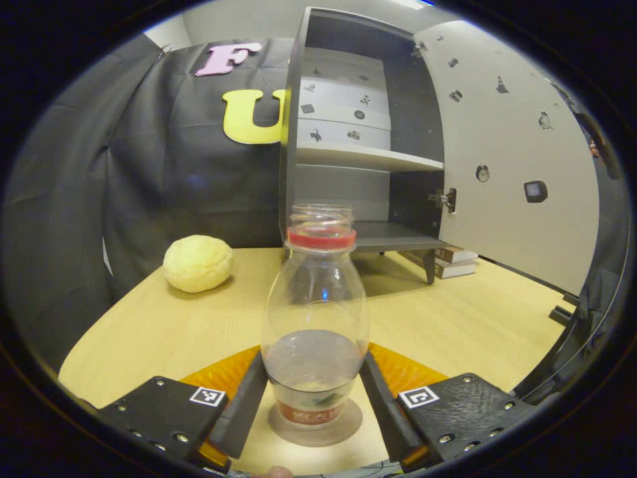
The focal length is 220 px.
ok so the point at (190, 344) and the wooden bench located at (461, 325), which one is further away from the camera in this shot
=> the wooden bench located at (461, 325)
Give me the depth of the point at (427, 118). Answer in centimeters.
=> 43.6 centimeters
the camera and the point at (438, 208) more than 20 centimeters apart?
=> yes
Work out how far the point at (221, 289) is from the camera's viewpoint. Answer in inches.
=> 17.1 inches
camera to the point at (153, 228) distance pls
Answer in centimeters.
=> 63.5 centimeters
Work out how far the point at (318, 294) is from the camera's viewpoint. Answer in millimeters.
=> 91 millimeters
